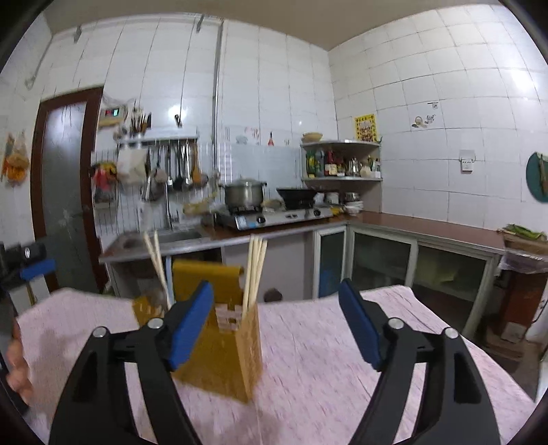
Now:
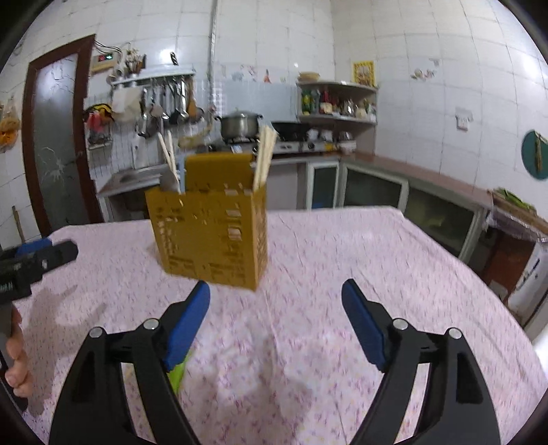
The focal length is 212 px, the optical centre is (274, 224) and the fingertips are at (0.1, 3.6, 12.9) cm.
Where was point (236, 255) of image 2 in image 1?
[228, 368]
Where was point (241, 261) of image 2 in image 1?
[233, 374]
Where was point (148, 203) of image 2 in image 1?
[136, 306]
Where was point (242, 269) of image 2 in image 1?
[233, 383]
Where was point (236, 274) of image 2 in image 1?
[227, 387]
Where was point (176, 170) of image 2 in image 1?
[163, 278]
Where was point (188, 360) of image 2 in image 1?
out of view
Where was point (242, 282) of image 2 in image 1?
[233, 395]
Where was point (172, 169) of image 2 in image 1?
[160, 276]
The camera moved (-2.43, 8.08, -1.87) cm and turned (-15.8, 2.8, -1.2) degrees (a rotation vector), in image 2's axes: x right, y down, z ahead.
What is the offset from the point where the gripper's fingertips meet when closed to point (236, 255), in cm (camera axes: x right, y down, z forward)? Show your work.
In image 1: (228, 368)
Lens distortion: too large to triangulate
Depth by eye ≈ 25.2 cm
Right of the camera = (x − centre x) × depth ÷ focal length = (236 − 274) × 25.2 ÷ 212 = -4.5 cm
Down from the camera = (y − centre y) × depth ÷ focal length = (255 − 224) × 25.2 ÷ 212 = 3.7 cm
Offset = (right, down, depth) − fingertips = (-4.5, 3.7, 25.2) − (0.1, 3.6, 12.9) = (-4.6, 0.1, 12.3) cm
Would the fingertips close on that exact spot? no
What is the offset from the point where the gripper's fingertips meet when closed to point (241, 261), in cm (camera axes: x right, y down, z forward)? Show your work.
In image 1: (233, 374)
Lens distortion: too large to triangulate
Depth by eye ≈ 25.4 cm
Right of the camera = (x − centre x) × depth ÷ focal length = (241 − 274) × 25.4 ÷ 212 = -4.0 cm
Down from the camera = (y − centre y) × depth ÷ focal length = (261 − 224) × 25.4 ÷ 212 = 4.4 cm
Offset = (right, down, depth) − fingertips = (-4.0, 4.4, 25.4) − (0.1, 3.6, 12.9) = (-4.1, 0.8, 12.5) cm
Would the fingertips close on that exact spot? no
